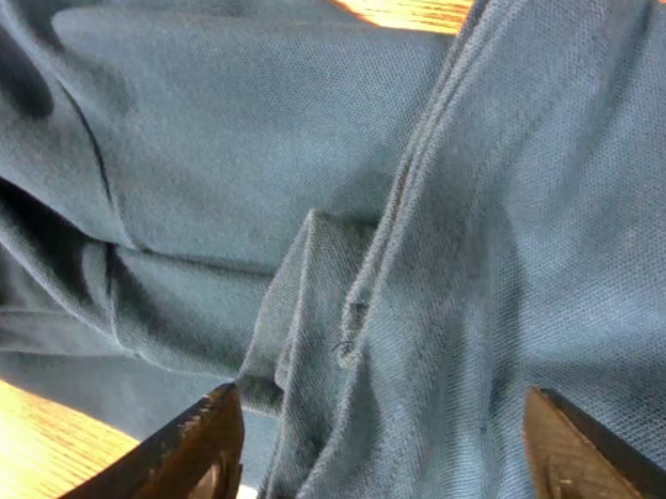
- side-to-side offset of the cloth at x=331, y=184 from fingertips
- Probably 0.023 m left.
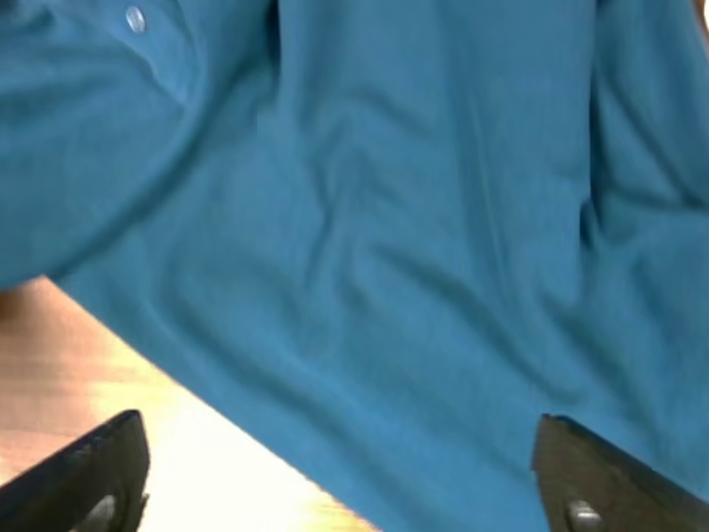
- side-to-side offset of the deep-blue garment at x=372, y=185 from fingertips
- Probably 0.011 m right.
